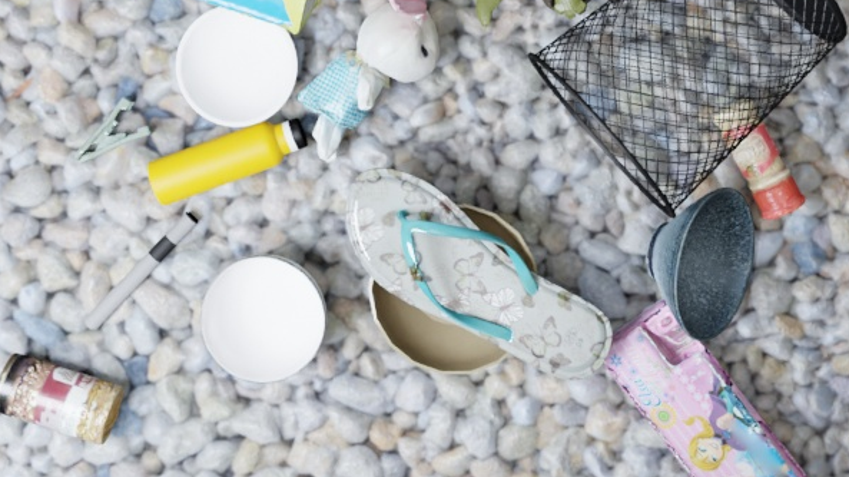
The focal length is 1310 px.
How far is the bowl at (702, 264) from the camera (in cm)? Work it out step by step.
Edge pixels: (704, 194), (704, 342)
Real span parallel to the image plane ~ 13.1 cm
Span in the image = 342 - 194 = 148 px
Distance = focal length * real span / span in the image = 1310 * 13.1 / 148 = 116.0 cm
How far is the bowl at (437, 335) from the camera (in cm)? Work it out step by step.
Edge pixels: (395, 351), (527, 243)
Real span parallel to the image plane ~ 15.4 cm
Span in the image = sqrt((527 - 395)**2 + (351 - 243)**2) = 171 px
Distance = focal length * real span / span in the image = 1310 * 15.4 / 171 = 118.0 cm
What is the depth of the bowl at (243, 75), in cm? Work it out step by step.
Edge pixels: (172, 68), (299, 68)
Real span parallel to the image plane ~ 11.6 cm
Span in the image = 299 - 172 = 127 px
Distance = focal length * real span / span in the image = 1310 * 11.6 / 127 = 119.7 cm
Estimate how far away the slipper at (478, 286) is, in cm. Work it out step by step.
Edge pixels: (351, 185), (597, 370)
Real span parallel to the image plane ~ 26.6 cm
Span in the image = sqrt((597 - 351)**2 + (370 - 185)**2) = 308 px
Distance = focal length * real span / span in the image = 1310 * 26.6 / 308 = 113.1 cm
